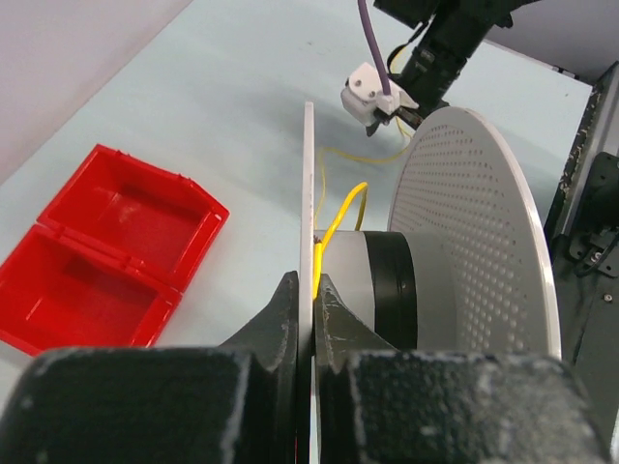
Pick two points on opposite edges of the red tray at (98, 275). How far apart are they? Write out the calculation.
True span ≈ 18.4 cm
Edges: (35, 225), (176, 306)
Span in the image = √((176 - 35)² + (306 - 225)²) = 163 px
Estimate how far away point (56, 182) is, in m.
0.539
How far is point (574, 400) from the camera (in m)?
0.032
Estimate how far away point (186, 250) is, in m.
0.457
